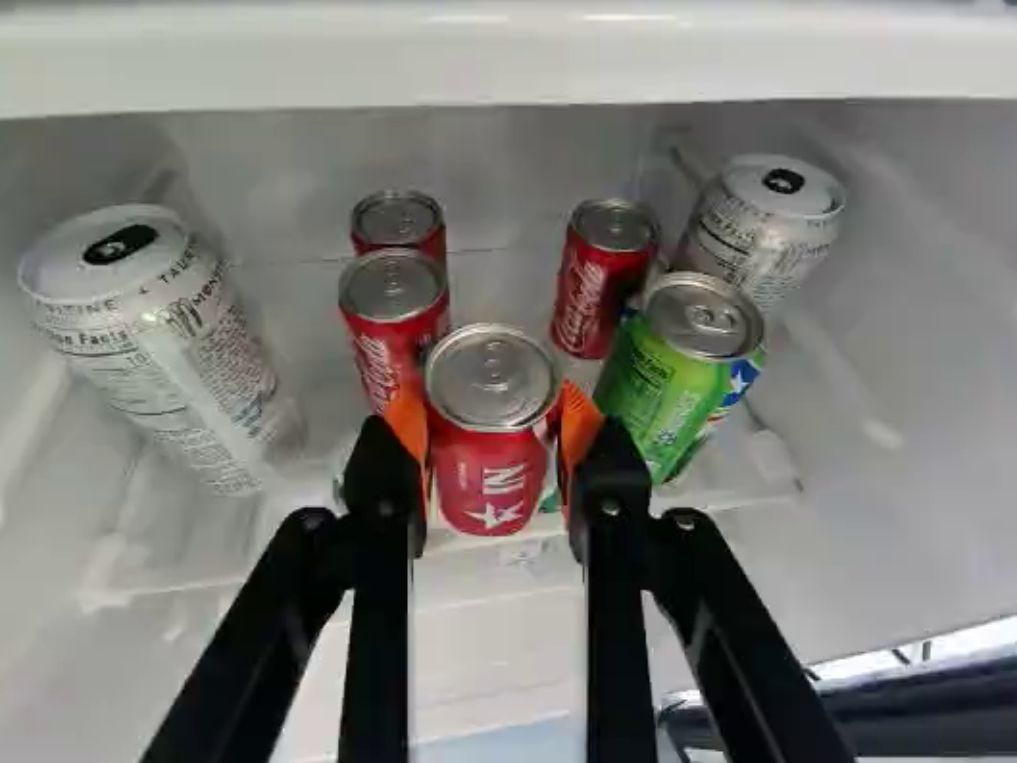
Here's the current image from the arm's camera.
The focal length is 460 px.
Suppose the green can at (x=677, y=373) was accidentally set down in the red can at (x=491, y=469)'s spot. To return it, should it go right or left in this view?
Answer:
right
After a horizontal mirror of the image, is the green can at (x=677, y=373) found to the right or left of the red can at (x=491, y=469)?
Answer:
left
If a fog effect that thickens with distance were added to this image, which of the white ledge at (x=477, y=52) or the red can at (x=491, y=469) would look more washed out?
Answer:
the red can
